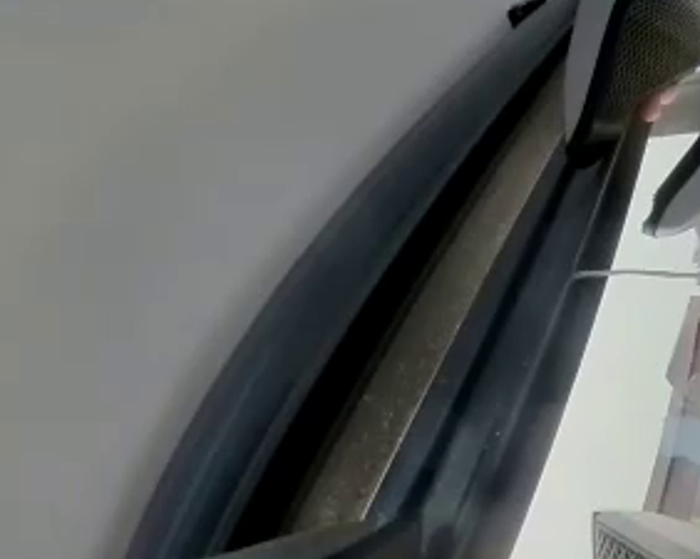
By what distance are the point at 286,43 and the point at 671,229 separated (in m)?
0.34

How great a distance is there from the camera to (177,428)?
28.2 centimetres

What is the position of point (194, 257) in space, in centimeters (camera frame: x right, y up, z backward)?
(-11.5, 1.8, -29.5)

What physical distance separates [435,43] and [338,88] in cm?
16.1

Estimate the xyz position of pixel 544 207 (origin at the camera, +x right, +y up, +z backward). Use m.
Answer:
(0.075, 0.031, -0.135)

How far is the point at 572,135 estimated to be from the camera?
134mm

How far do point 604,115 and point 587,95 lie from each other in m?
0.01

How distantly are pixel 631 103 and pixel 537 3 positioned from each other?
425mm

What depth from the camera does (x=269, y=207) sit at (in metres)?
0.33

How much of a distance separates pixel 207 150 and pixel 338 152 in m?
0.12

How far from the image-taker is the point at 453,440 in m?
0.11

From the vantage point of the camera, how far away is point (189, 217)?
0.29 m

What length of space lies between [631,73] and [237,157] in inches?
10.88

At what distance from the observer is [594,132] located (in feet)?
0.41

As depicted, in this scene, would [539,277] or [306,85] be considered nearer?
[539,277]

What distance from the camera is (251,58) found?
311 mm

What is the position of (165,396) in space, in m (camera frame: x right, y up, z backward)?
(-0.140, -0.080, -0.279)

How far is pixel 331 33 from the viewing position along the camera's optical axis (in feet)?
1.14

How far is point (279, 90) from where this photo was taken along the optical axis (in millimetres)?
326
